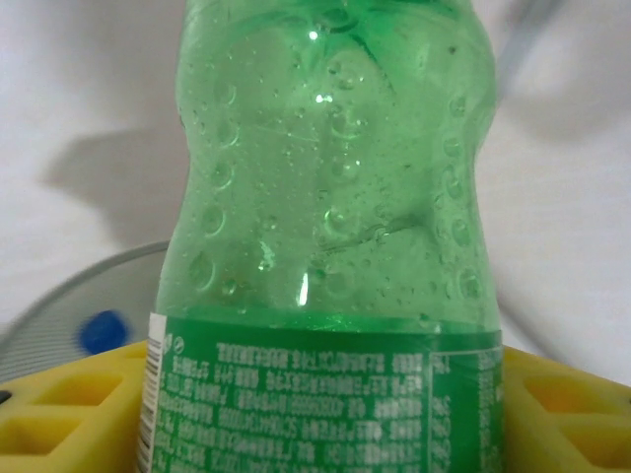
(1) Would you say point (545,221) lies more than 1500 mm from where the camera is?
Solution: no
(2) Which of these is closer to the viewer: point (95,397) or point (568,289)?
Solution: Point (95,397).
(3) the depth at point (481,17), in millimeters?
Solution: 556 mm.
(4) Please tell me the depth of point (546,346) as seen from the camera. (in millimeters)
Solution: I'd estimate 693 mm.
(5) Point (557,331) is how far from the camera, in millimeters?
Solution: Point (557,331) sits about 694 mm away.
